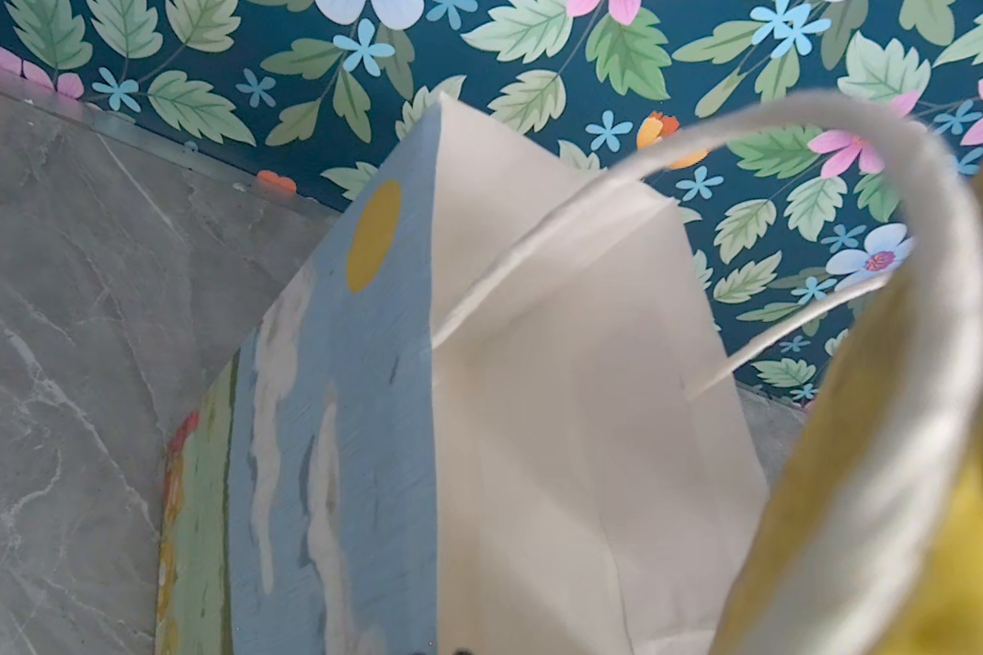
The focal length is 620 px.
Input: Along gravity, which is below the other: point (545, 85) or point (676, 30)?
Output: point (545, 85)
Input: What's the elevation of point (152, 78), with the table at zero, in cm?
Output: 2.9
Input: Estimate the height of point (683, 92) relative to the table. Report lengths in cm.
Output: 20.6
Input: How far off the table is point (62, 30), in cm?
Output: 3.5
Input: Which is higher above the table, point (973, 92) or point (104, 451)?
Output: point (973, 92)
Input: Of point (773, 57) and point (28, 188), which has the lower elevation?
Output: point (28, 188)
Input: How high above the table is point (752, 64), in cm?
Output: 24.3
